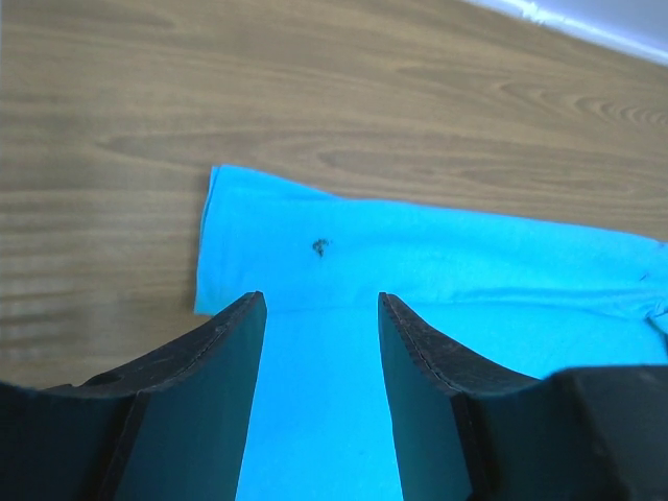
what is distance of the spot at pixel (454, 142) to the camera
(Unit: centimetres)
About 30.6 centimetres
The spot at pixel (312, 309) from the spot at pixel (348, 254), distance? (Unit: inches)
About 1.6 inches
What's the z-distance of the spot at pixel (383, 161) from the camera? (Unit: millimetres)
About 279 millimetres
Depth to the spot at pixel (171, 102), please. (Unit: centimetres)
About 22.5 centimetres
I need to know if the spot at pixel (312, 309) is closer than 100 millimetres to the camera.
No
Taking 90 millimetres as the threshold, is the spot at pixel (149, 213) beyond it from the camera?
Yes
